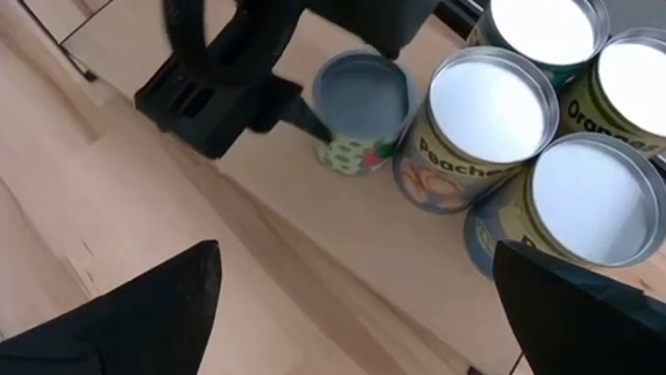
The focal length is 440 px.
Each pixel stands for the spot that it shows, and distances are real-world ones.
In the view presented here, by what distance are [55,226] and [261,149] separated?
175 mm

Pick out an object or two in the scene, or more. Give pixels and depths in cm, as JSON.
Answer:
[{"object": "green label", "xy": [357, 97], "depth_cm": 27.4}]

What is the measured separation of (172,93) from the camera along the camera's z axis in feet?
0.551

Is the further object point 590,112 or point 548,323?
point 590,112

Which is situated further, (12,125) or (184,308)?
(12,125)

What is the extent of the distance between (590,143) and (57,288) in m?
0.366

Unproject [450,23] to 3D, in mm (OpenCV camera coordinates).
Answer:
(111, -155, 412)

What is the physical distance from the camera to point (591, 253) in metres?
0.208

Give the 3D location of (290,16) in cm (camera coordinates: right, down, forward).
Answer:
(-1.7, -6.7, 17.1)

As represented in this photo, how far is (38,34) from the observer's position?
0.390 metres

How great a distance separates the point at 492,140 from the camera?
0.742 ft

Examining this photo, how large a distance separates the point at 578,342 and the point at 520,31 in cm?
21.5

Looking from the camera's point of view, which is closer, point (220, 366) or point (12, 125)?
point (220, 366)

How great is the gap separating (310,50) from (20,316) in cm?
29.6

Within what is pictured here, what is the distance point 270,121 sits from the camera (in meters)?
0.199

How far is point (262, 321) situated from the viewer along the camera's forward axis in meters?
0.323

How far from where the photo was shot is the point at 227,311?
0.324 meters

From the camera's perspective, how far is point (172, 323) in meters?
0.079
